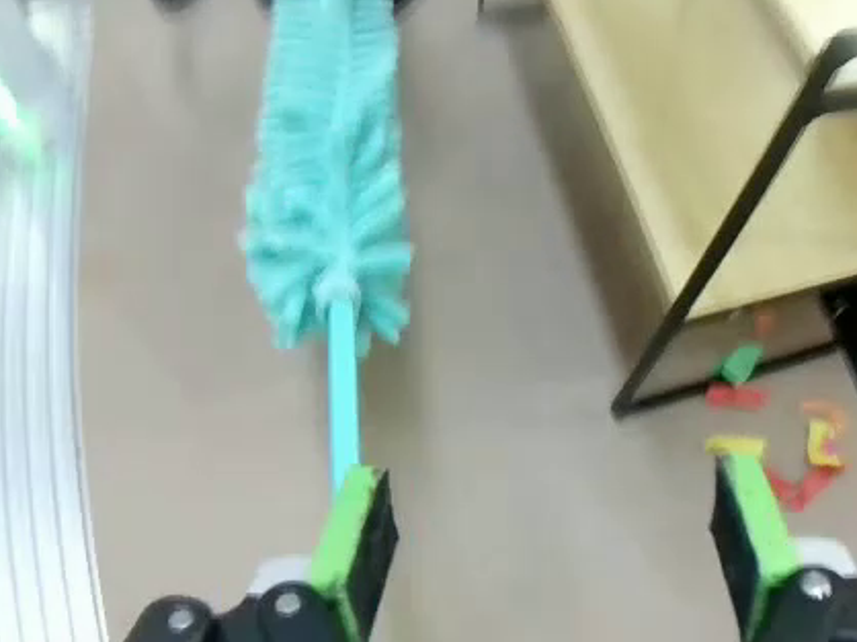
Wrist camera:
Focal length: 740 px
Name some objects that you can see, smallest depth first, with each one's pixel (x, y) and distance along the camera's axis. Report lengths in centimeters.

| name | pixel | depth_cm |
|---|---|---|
| red toy block | [790, 495] | 50.2 |
| yellow toy block | [720, 446] | 51.8 |
| yellow toy block | [823, 435] | 52.5 |
| red toy block | [718, 394] | 53.6 |
| orange toy block | [829, 411] | 53.6 |
| green toy block | [739, 366] | 54.0 |

